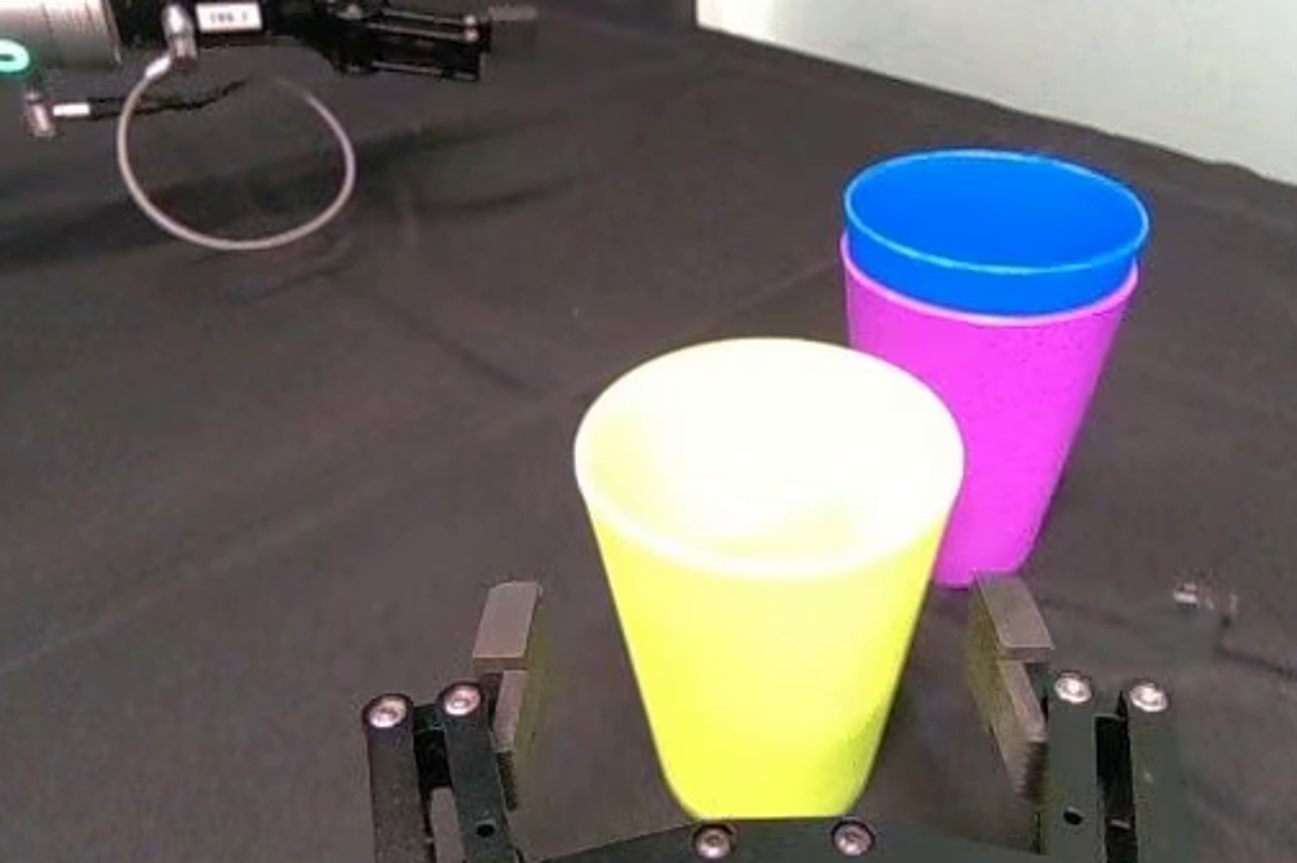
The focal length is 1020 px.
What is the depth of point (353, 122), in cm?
55.7
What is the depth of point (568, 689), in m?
0.230
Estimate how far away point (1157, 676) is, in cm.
22.6
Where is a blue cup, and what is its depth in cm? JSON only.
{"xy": [1002, 235], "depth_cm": 24.6}
